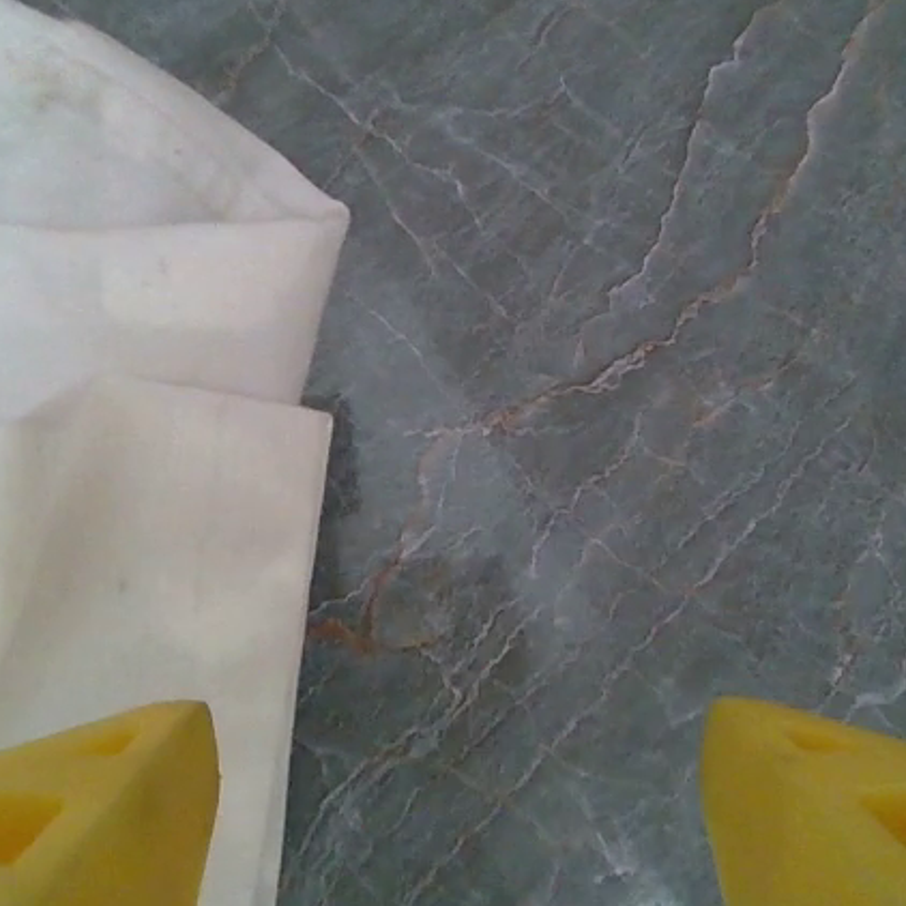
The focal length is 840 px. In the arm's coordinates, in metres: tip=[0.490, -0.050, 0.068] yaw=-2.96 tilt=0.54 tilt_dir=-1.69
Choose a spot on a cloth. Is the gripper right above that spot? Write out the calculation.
Cloth: pixel (44, 278)
Going straight down, the gripper lands at: (405, 646)
Gap right in the picture ≈ -0.055 m
Gap up in the picture ≈ 0.058 m
Picture right, in the arm's axes = (cos(yaw), sin(yaw)) = (cos(-2.96), sin(-2.96)) = (-0.984, -0.181)
Picture up, in the arm's axes = (-sin(yaw), cos(yaw)) = (0.181, -0.984)
Move = gap right * picture right + gap up * picture up = -0.055 * (-0.984, -0.181) + 0.058 * (0.181, -0.984) = (0.065, -0.047) m
Target = tip + move = (0.490, -0.050) + (0.065, -0.047) = (0.555, -0.097) m
Length of the move = sqrt(0.065^2 + (-0.047)^2) = 0.080 m
Lined up (within 0.02 m)? 0.080 >= 0.02, so no
